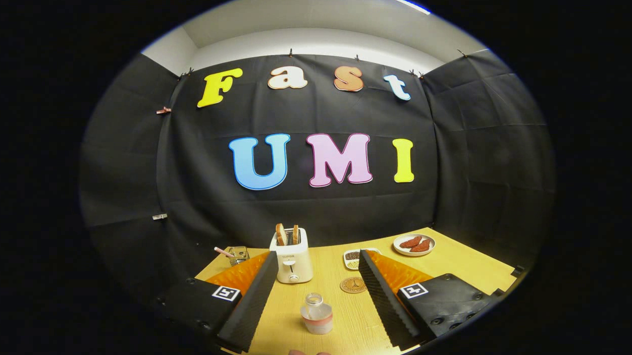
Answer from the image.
The surface at (197, 168) — depth? Measure in cm. Format: JSON
=> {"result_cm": 69.5}
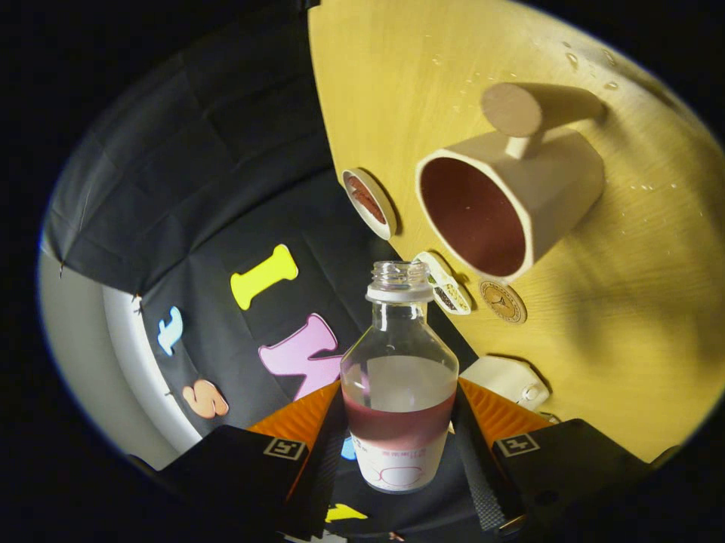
The surface at (411, 225) — depth? Measure in cm. Format: JSON
=> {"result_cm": 56.0}
